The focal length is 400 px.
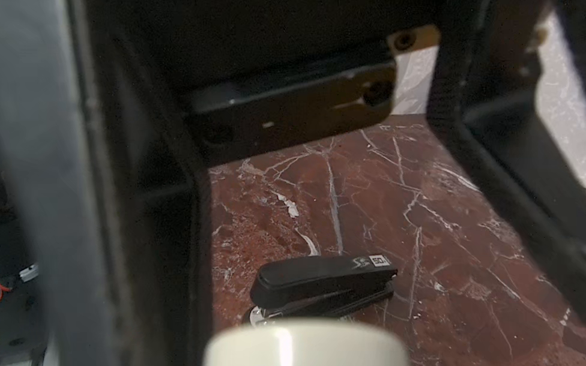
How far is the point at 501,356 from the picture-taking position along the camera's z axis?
363mm

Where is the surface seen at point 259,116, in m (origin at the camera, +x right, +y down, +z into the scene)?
(-0.008, -0.014, 0.094)

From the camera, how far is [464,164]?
85 millimetres

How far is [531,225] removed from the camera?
0.218 feet

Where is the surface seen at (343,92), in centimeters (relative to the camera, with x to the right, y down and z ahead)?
(1.2, -2.0, 9.4)

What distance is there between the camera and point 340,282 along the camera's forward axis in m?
0.355

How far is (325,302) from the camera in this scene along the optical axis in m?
0.369

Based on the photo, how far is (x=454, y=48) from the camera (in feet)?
0.261

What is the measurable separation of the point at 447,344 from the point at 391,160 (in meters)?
0.307

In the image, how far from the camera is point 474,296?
1.364ft

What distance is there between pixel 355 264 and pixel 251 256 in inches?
4.48

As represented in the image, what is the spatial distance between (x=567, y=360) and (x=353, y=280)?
204 millimetres

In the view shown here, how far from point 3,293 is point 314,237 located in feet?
0.959

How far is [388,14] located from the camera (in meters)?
0.084

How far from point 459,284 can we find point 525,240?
39.4cm

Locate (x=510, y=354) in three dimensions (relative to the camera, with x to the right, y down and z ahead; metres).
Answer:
(0.194, 0.143, 0.365)

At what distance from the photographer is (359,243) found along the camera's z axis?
46.1cm
